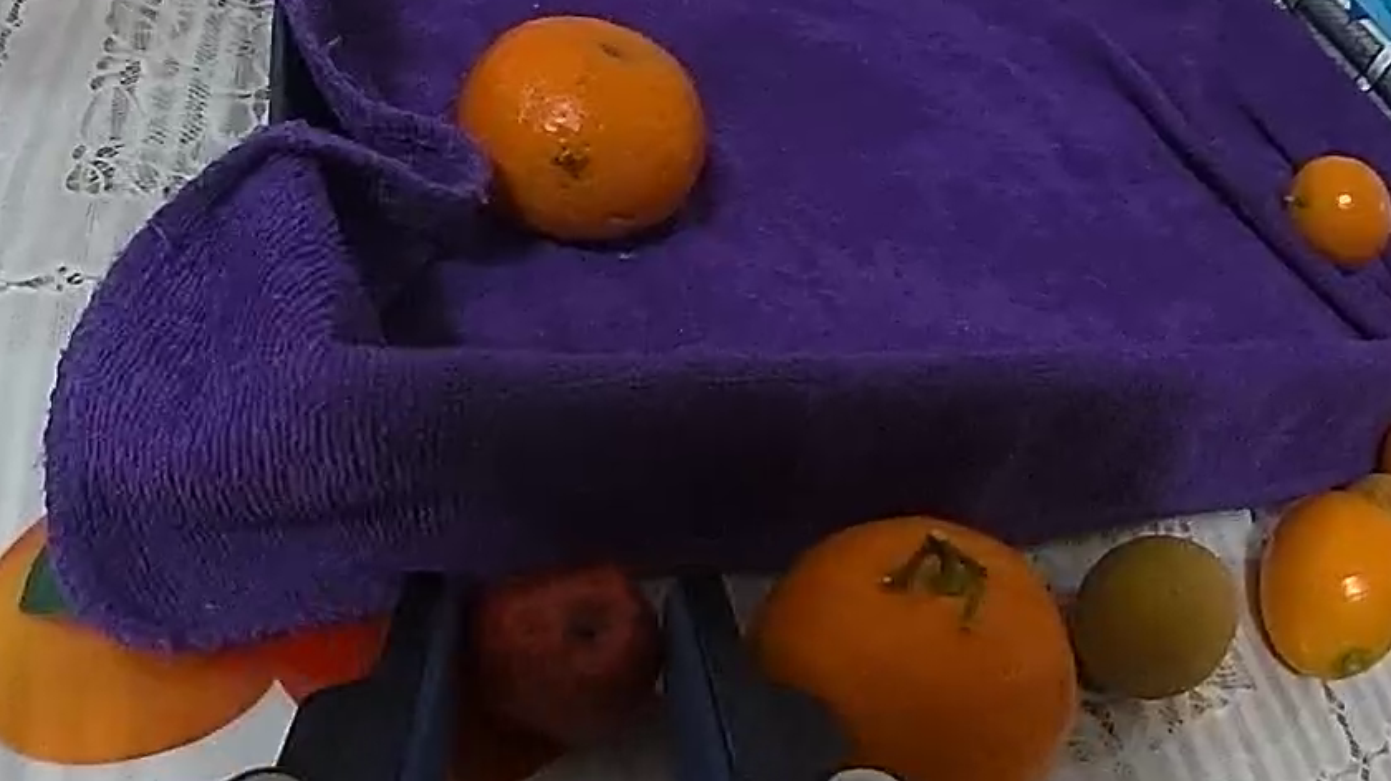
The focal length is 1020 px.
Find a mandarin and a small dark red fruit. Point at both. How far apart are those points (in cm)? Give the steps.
Mandarin: at (580, 126), depth ≈ 15.7 cm
Small dark red fruit: at (567, 651), depth ≈ 11.5 cm
Gap across the image ≈ 7.0 cm
Depth gap = 15.7 - 11.5 = 4.2 cm
Straight-line distance = √(gap across the image² + depth gap²) = √(7.0² + 4.2²) = 8.2 cm
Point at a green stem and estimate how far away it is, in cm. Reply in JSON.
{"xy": [936, 571], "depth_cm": 11.0}
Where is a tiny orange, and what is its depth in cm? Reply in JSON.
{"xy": [1338, 207], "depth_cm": 21.3}
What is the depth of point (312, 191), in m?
0.127
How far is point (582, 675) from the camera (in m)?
0.114
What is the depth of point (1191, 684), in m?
0.130
